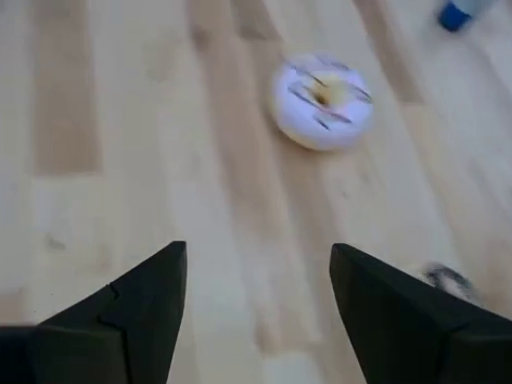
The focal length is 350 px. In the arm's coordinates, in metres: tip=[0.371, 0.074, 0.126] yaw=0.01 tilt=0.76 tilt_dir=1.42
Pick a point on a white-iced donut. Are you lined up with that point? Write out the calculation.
White-iced donut: at (321, 107)
Spot straight below the gripper: (210, 302)
Offset right in the picture ≈ 0.078 m
Offset up in the picture ≈ 0.143 m
Picture right, in the arm's axes = (cos(yaw), sin(yaw)) = (cos(0.01), sin(0.01)) = (1.000, 0.010)
Picture up, in the arm's axes = (-sin(yaw), cos(yaw)) = (-0.010, 1.000)
Move = offset right * picture right + offset up * picture up = 0.078 * (1.000, 0.010) + 0.143 * (-0.010, 1.000) = (0.077, 0.144) m
New position = tip + move = (0.371, 0.074) + (0.077, 0.144) = (0.448, 0.218) m
Length of the move = sqrt(0.077^2 + 0.144^2) = 0.163 m
Lined up (within 0.02 m)? 0.163 >= 0.02, so no
